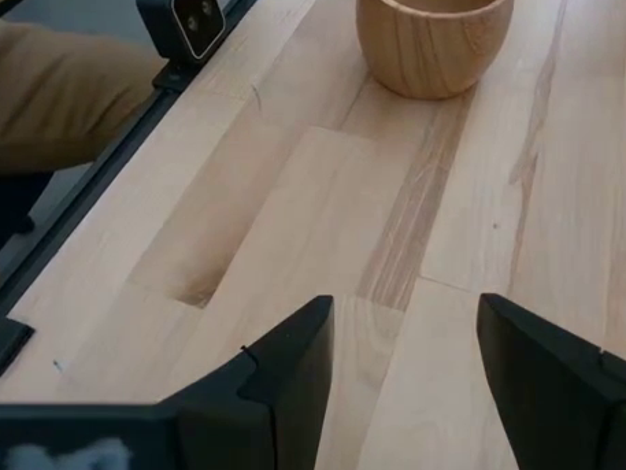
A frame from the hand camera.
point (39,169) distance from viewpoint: 0.674 metres
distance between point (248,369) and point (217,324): 0.159 metres
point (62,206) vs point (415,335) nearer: Point (415,335)
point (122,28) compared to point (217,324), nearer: Point (217,324)
